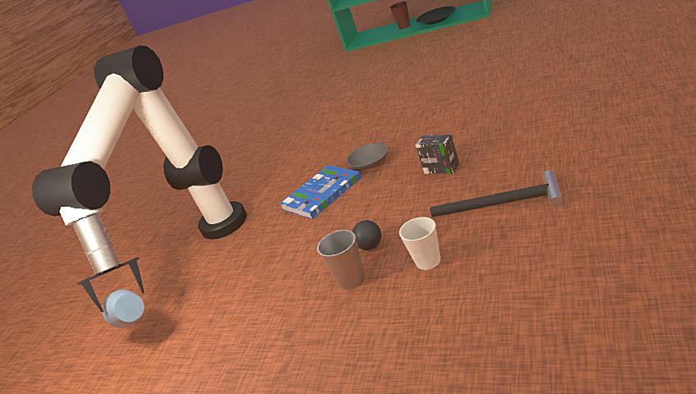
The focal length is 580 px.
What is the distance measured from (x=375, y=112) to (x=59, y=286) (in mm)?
1132

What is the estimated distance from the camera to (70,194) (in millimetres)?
1211

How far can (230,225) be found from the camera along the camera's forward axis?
63.38 inches

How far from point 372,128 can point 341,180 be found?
33.4 cm

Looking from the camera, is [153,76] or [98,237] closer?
[98,237]

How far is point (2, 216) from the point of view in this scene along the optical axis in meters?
2.370

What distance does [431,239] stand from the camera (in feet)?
3.855

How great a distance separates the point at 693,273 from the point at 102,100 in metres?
1.250

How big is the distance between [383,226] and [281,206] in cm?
35.9

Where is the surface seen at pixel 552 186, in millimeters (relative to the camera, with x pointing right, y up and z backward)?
(449, 23, -1266)

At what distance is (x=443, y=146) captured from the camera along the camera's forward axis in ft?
4.772

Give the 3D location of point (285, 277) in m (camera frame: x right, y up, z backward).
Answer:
(-0.149, -0.191, -1.365)

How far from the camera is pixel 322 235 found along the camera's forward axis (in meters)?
1.460

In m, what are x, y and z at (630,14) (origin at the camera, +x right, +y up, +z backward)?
(0.951, 0.614, -1.942)

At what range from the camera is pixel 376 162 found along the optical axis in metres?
1.630

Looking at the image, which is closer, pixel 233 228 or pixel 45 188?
pixel 45 188

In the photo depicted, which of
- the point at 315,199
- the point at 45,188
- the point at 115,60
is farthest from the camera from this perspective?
the point at 315,199

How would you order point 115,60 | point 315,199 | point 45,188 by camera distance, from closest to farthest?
point 45,188 < point 115,60 < point 315,199

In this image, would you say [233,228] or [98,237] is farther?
[233,228]

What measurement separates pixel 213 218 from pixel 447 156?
0.669 metres

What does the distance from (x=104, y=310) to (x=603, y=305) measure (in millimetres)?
1026

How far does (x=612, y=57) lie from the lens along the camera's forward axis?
172.8cm

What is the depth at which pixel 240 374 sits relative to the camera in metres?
1.147
